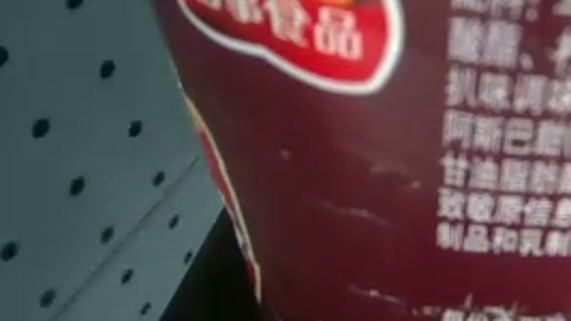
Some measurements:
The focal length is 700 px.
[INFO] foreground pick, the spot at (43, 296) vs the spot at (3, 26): The spot at (3, 26)
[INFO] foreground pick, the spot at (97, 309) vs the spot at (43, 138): The spot at (43, 138)
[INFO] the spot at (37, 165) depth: 20.5 centimetres
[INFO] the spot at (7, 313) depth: 21.4 centimetres
